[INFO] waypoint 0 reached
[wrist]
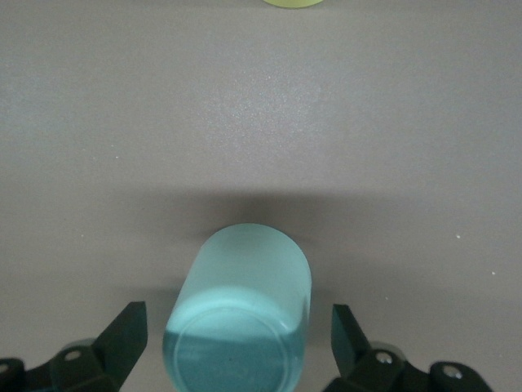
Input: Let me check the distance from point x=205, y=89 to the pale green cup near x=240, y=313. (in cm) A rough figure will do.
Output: 13 centimetres
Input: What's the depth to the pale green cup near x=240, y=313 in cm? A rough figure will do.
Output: 12 centimetres
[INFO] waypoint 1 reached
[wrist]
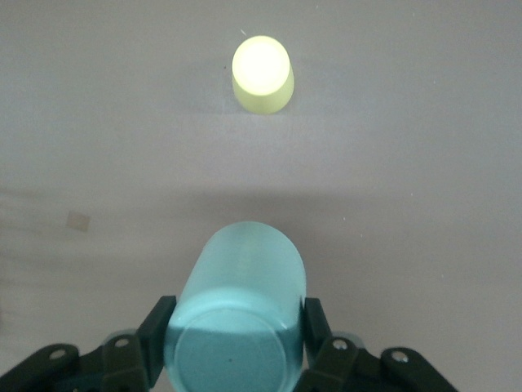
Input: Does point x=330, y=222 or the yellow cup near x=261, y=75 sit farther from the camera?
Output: point x=330, y=222
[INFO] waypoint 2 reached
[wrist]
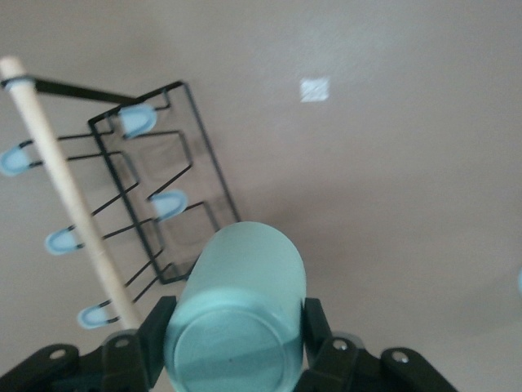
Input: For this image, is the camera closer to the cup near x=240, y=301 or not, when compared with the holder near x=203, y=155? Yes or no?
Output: yes
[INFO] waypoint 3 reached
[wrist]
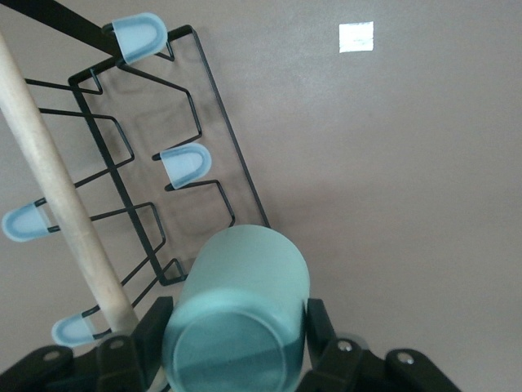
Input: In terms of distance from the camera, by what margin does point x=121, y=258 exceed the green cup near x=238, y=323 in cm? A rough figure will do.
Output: 22 centimetres
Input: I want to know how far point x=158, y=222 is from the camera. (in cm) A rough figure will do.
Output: 33 centimetres
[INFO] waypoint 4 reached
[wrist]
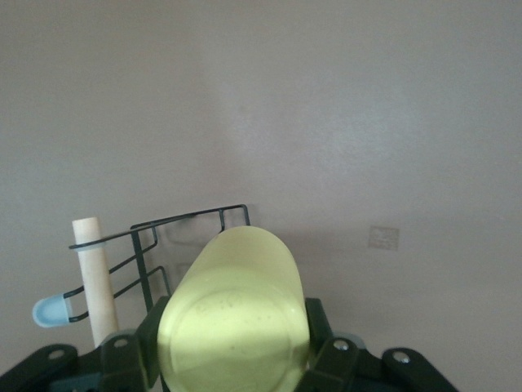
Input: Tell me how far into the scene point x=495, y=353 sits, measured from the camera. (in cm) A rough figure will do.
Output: 31 centimetres
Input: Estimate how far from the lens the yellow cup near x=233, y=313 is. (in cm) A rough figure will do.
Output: 11 centimetres
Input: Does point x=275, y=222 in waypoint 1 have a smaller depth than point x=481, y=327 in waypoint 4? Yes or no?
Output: no
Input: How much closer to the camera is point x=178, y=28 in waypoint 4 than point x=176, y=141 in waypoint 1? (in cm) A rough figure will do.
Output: 6 centimetres
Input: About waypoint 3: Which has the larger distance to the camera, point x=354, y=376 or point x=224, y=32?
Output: point x=224, y=32
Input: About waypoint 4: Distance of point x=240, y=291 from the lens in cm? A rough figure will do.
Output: 12 centimetres
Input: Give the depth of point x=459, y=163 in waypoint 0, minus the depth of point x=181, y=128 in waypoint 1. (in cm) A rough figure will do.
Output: -21 centimetres
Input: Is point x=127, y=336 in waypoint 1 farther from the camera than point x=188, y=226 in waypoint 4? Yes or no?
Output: no
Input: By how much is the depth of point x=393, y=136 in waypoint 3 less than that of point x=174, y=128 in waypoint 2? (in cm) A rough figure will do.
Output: 8 centimetres
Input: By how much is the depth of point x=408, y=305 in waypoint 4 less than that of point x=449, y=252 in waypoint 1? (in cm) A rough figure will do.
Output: 8 centimetres
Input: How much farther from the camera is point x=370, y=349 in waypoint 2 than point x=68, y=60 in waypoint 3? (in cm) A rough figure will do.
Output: 11 centimetres
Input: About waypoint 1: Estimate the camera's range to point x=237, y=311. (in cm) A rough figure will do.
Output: 12 centimetres
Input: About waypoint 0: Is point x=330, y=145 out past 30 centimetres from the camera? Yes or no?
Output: no
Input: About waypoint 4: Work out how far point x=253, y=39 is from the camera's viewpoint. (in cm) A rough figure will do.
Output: 33 centimetres
